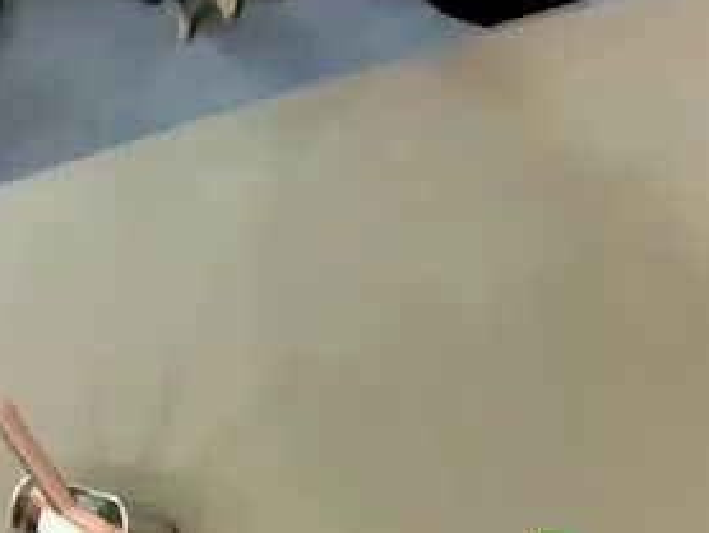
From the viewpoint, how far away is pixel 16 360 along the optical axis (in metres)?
0.940

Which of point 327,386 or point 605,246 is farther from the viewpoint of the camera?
point 327,386

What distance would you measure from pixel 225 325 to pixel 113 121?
2533 millimetres

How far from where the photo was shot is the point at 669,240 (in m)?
0.486

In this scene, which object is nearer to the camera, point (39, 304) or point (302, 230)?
point (302, 230)

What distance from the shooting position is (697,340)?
456 mm

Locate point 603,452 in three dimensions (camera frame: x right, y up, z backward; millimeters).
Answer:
(132, -97, -470)

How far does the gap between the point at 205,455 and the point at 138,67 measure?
264.8cm

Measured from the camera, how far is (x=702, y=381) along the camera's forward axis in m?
0.445

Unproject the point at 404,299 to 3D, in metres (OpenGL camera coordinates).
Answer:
(0.033, -0.021, -0.604)

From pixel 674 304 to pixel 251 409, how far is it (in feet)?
1.060

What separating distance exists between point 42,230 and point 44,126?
2.699 meters

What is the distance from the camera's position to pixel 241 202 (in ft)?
2.506

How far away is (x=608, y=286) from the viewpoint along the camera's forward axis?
505 mm

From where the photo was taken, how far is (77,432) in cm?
81.2

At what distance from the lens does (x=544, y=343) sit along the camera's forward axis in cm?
52.1

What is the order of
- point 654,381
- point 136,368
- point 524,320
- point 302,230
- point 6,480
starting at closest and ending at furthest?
point 654,381 < point 524,320 < point 302,230 < point 136,368 < point 6,480

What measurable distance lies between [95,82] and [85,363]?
2675 mm

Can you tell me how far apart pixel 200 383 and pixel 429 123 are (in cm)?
26.8

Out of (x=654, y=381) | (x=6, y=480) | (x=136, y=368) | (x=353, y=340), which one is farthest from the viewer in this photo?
(x=6, y=480)

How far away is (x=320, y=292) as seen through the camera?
0.658 metres

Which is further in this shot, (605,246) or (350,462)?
(350,462)

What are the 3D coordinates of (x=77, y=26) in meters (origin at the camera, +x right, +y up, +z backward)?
(-1.136, 1.011, -3.652)
